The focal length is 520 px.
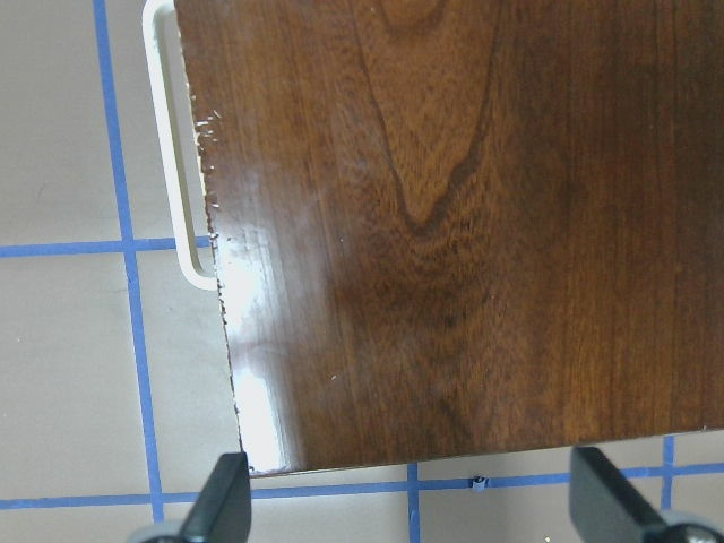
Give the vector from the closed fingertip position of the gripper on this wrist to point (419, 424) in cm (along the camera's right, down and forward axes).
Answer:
(1.5, 1.9, 10.5)

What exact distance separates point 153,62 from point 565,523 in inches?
20.36

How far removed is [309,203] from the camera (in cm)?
25.1

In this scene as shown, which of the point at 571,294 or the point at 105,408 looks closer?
the point at 571,294

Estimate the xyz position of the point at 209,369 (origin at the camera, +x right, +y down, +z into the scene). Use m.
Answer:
(-0.141, 0.087, 0.478)

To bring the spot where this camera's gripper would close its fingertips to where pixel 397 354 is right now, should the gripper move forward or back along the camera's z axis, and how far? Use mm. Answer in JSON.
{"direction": "forward", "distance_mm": 101}

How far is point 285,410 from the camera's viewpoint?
263mm

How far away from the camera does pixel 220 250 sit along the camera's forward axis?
252mm

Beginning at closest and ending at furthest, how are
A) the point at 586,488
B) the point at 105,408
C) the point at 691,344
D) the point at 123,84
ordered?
the point at 586,488 < the point at 691,344 < the point at 123,84 < the point at 105,408

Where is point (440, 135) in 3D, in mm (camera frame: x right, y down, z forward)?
(36, -65, 247)

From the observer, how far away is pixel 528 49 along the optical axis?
0.793ft

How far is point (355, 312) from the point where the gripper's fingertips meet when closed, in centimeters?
10.6

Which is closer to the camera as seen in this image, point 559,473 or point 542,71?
point 542,71

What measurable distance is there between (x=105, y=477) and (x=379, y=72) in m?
0.453

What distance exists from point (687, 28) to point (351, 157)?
0.549 ft

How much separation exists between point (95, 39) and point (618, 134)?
417 mm

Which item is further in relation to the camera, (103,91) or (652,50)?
(103,91)

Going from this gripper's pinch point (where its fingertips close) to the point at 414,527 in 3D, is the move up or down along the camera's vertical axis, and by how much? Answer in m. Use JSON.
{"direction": "down", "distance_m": 0.185}

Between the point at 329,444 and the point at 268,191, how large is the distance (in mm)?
129

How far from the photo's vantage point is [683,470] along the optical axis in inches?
19.66

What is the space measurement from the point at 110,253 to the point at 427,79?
0.344 metres

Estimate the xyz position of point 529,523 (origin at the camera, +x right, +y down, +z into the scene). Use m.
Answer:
(0.158, 0.239, 0.501)

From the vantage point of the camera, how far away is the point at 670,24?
242 millimetres

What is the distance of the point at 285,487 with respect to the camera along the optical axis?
1.620ft

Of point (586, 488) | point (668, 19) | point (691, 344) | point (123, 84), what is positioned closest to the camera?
point (586, 488)

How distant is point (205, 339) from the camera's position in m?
0.474

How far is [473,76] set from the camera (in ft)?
0.798
